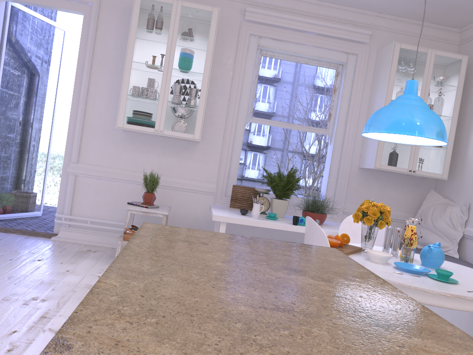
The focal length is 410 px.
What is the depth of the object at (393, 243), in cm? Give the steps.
Endpoints: (399, 227), (394, 257)
True size ≈ 19.7 cm
Apparent size = √((399 − 394)² + (257 − 227)²) = 30 px
Distance = focal length × true size ÷ apparent size = 410 × 19.7 ÷ 30 = 269.2 cm
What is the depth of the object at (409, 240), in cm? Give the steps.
Endpoints: (413, 218), (406, 262)
True size ≈ 29.6 cm
Apparent size = √((413 − 406)² + (262 − 218)²) = 45 px
Distance = focal length × true size ÷ apparent size = 410 × 29.6 ÷ 45 = 269.7 cm
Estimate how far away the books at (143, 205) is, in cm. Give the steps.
Endpoints: (127, 202), (158, 207)
True size ≈ 30.2 cm
Apparent size = √((158 − 127)² + (207 − 202)²) = 31 px
Distance = focal length × true size ÷ apparent size = 410 × 30.2 ÷ 31 = 399.4 cm
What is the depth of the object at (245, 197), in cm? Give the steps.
Endpoints: (232, 189), (258, 193)
True size ≈ 27.7 cm
Apparent size = √((258 − 232)² + (193 − 189)²) = 26 px
Distance = focal length × true size ÷ apparent size = 410 × 27.7 ÷ 26 = 436.8 cm
